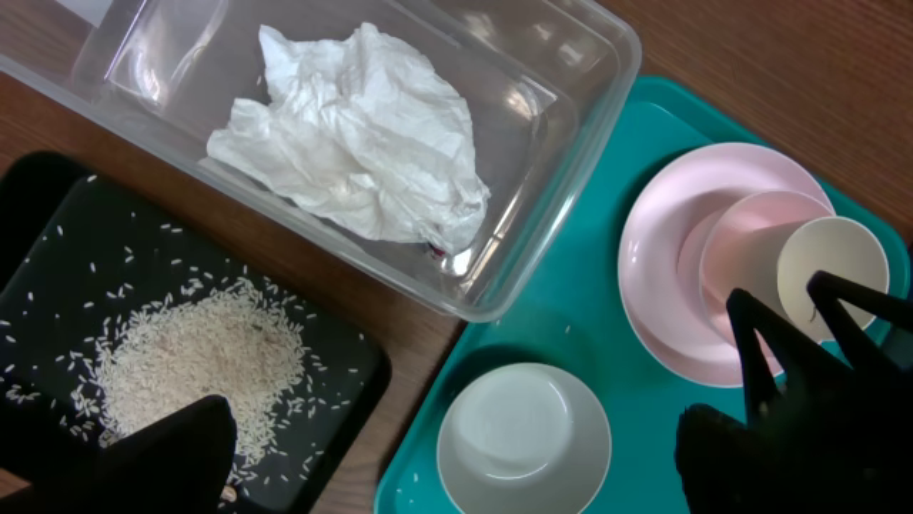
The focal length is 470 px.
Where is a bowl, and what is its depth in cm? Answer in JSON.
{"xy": [524, 437], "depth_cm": 35.9}
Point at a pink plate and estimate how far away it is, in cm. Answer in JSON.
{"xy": [723, 172], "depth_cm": 36.0}
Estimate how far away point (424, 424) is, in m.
0.352
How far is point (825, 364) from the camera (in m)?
0.193
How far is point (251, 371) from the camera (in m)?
0.336
